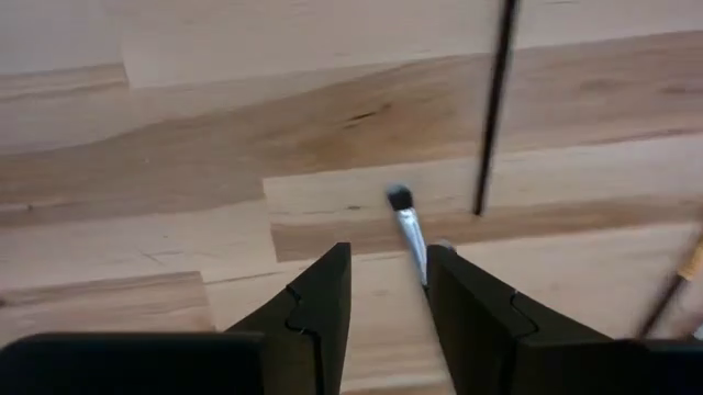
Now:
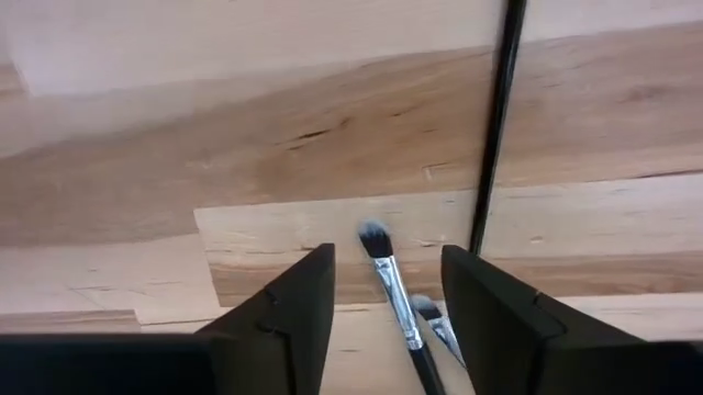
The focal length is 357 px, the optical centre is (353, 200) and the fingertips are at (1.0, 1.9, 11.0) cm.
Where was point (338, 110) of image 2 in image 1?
[381, 98]
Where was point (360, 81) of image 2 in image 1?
[397, 76]
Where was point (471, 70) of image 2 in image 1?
[479, 69]
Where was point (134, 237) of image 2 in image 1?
[208, 205]
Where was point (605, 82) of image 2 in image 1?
[569, 78]
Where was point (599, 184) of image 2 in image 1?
[565, 150]
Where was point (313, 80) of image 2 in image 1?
[364, 76]
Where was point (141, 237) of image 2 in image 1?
[214, 204]
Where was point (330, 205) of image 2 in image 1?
[372, 171]
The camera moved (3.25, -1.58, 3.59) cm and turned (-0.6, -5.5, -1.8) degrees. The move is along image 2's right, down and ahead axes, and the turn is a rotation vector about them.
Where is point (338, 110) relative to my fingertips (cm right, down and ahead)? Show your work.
In image 1: (381, 98)
Lens distortion: small
Corrected for the turn = (381, 98) rotated by (0.6, 5.5, 1.8) degrees = (419, 94)
Disparity in x = 419 - 338 = 81 px
Pixels from centre = 419 - 353 = 66 px
Depth = (focal length * move right - pixels from centre * move ahead) / disparity = (357 * 3.25 - 66 * 3.59) / 81 = (1160.25 - 236.94) / 81 = 923.31 / 81 = 11.4 cm
Right of the camera = (x - centre x) * depth / focal length = (338 - 353) * 11.4 / 357 = -0.5 cm
Down from the camera = (y - centre y) * depth / focal length = (110 - 200) * 11.4 / 357 = -2.9 cm
Offset = (right, down, depth) - fingertips = (-0.5, -2.9, 11.4) - (1.0, 1.9, 11.0) = (-1.5, -4.8, 0.4) cm
Between the fingers? no
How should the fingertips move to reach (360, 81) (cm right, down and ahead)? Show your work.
In image 1: (397, 76)
Lens distortion: small
Corrected for the turn = (397, 76) rotated by (0.6, 5.5, 1.8) degrees = (437, 72)
Disparity in x = 437 - 360 = 77 px
Pixels from centre = 437 - 353 = 84 px
Depth = (focal length * move right - pixels from centre * move ahead) / disparity = (357 * 3.25 - 84 * 3.59) / 77 = (1160.25 - 301.56) / 77 = 858.69 / 77 = 11.2 cm
Right of the camera = (x - centre x) * depth / focal length = (360 - 353) * 11.2 / 357 = 0.2 cm
Down from the camera = (y - centre y) * depth / focal length = (81 - 200) * 11.2 / 357 = -3.7 cm
Offset = (right, down, depth) - fingertips = (0.2, -3.7, 11.2) - (1.0, 1.9, 11.0) = (-0.8, -5.6, 0.2) cm
Between the fingers? no
